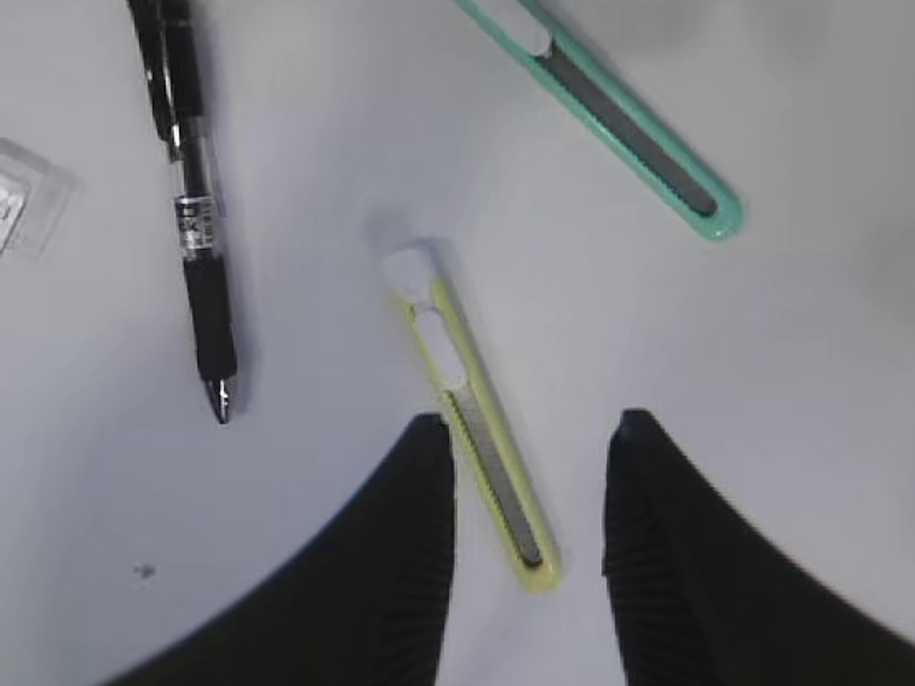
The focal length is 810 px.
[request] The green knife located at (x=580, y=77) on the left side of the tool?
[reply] no
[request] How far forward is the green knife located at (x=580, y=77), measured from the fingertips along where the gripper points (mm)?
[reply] Estimated 139 millimetres.
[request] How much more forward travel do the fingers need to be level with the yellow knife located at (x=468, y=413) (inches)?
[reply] 4.7 inches ahead.
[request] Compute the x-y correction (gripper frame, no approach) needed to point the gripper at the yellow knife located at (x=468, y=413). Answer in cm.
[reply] Move 1.7 centimetres to the left and 7.9 centimetres down.
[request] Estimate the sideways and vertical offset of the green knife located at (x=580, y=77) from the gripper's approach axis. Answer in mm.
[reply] The in-plane displacement from the gripper axis to the green knife located at (x=580, y=77) amounts to 19 millimetres to the right and 25 millimetres up.
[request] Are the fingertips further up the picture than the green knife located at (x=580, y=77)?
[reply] No.
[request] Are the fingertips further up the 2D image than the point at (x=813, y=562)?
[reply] Yes.
